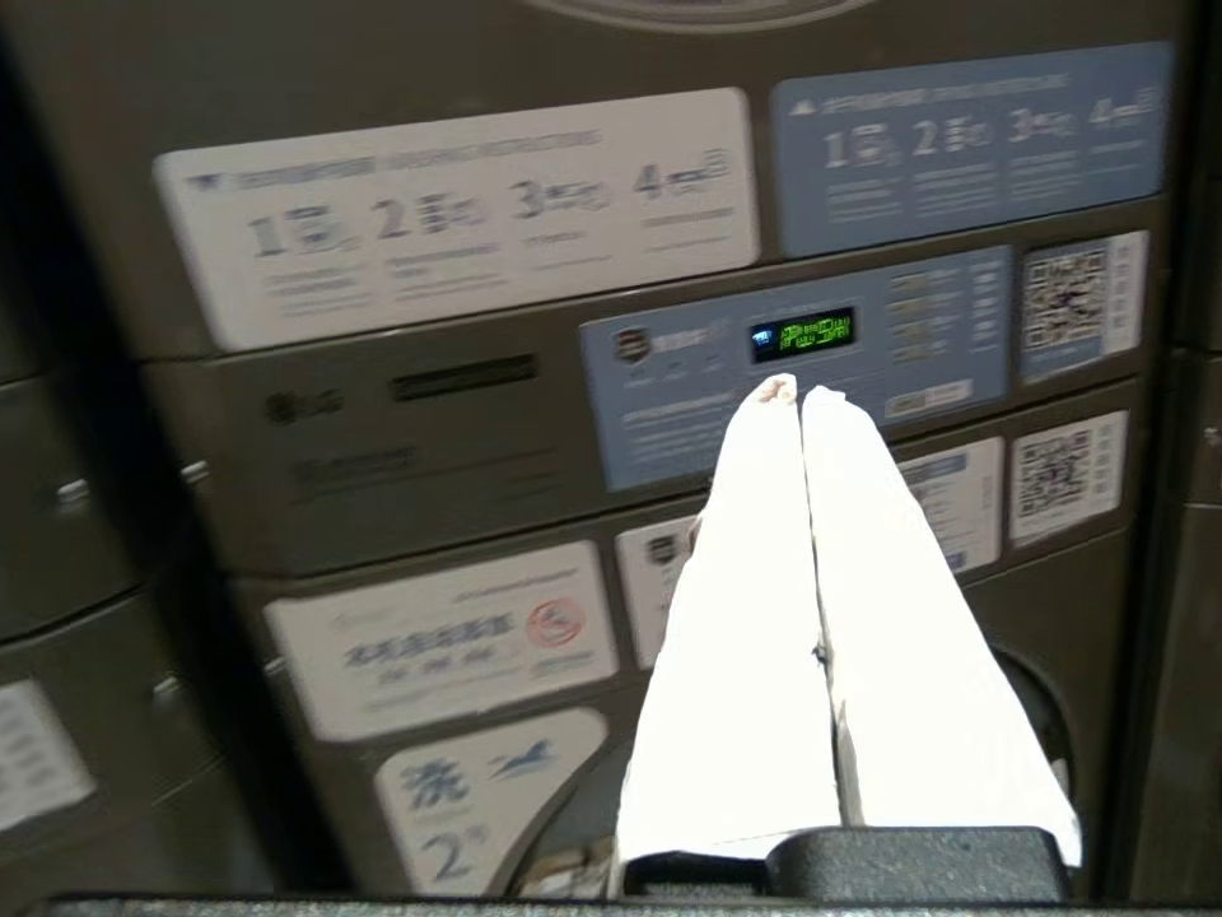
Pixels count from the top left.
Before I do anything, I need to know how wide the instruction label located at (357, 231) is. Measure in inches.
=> 3.8 in.
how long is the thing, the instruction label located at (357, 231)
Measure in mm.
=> 291 mm.
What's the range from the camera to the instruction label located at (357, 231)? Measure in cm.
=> 41.8 cm.
